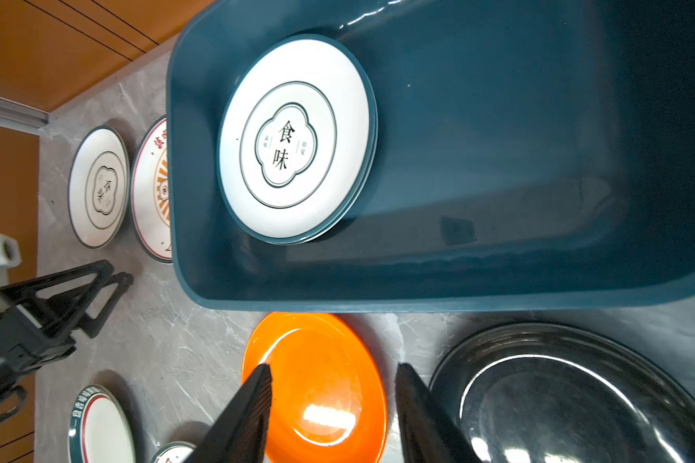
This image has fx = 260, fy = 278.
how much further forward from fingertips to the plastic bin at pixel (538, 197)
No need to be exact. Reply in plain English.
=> Looking down the gripper's axis, the fingertips are behind the plastic bin at pixel (538, 197) by 0.11 m.
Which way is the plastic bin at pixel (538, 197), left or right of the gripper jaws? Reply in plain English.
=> Measured against the claw, the plastic bin at pixel (538, 197) lies right.
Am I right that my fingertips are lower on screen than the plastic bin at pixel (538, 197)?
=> Yes.
